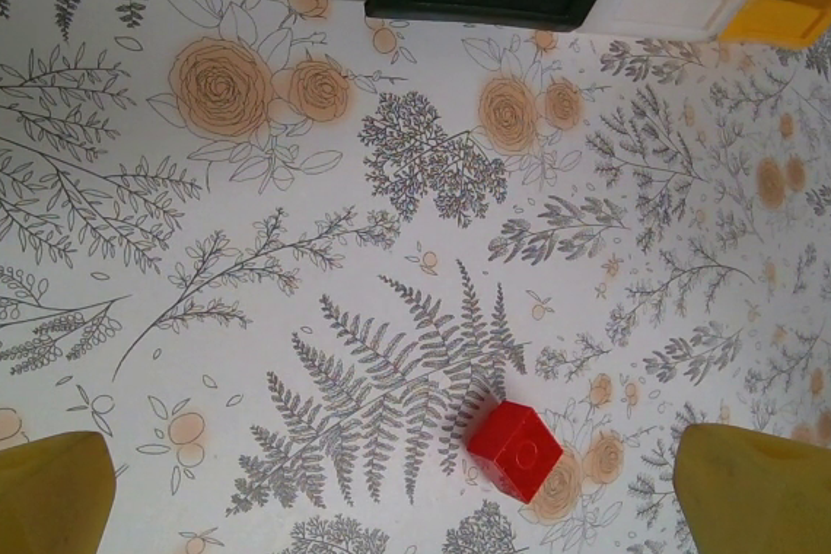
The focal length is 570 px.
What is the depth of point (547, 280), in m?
0.302
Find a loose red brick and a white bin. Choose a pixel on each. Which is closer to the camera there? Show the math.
Loose red brick: pixel (513, 448), depth ≈ 25.5 cm
White bin: pixel (706, 0), depth ≈ 31.4 cm
Compare the depths: 25.5 < 31.4
Closer to the camera: loose red brick
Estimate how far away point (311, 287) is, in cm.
23.5
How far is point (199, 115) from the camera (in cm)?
21.6
